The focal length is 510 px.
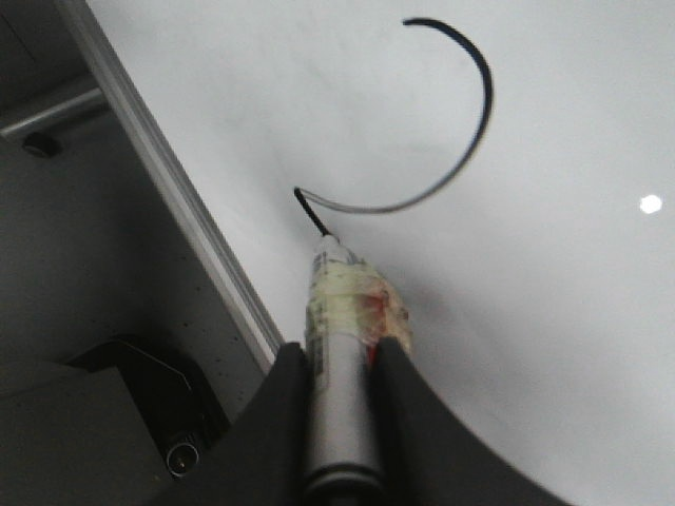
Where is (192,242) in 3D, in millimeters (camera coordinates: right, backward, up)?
(-72, -250, 0)

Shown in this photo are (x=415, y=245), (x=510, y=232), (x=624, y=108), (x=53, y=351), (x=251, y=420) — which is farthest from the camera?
(x=53, y=351)

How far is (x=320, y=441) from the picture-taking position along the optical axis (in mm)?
85

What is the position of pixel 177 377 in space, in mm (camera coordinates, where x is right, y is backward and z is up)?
(-304, -964, -252)

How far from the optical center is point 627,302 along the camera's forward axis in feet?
0.466

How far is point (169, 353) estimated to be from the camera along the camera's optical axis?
1083 millimetres

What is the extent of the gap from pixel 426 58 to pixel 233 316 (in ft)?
0.470

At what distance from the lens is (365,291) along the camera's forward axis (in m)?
0.143

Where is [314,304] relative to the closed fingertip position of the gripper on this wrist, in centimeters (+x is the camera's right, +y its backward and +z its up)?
(-0.8, -2.1, 1.5)

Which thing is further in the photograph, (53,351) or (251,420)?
(53,351)

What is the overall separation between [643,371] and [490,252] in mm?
52

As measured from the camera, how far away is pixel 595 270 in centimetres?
14.6

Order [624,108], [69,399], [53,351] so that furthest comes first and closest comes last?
[53,351], [69,399], [624,108]

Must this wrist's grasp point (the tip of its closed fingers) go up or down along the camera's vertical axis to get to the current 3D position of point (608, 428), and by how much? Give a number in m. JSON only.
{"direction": "down", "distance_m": 0.023}

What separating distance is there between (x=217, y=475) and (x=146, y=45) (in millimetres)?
230

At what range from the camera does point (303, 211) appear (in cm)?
20.7

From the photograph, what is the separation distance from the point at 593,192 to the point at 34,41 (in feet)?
3.940

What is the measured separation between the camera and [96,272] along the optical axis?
3.832 ft

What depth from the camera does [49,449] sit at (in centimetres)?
62.7

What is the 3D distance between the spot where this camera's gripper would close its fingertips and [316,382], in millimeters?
17

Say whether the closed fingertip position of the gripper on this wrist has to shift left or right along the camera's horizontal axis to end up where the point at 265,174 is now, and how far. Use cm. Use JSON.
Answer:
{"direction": "left", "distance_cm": 3.3}

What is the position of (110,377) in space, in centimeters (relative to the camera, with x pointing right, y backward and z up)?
(-39.4, -88.7, -23.1)

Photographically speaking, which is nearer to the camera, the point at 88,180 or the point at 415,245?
the point at 415,245

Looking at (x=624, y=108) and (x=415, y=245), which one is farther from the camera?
(x=415, y=245)

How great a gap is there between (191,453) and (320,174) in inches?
32.12

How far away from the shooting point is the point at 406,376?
3.76 inches

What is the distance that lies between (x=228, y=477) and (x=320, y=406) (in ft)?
0.097
